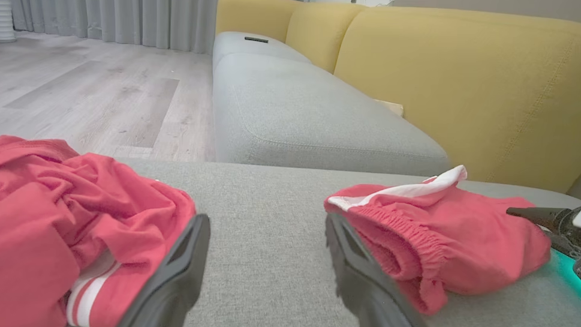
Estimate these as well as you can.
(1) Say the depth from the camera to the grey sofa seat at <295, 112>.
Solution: Approximately 73.3 cm
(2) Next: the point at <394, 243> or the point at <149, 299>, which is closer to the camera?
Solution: The point at <149, 299>
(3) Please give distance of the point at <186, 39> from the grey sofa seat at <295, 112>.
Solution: Approximately 321.7 cm
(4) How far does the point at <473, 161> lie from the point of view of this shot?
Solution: Approximately 78.3 cm
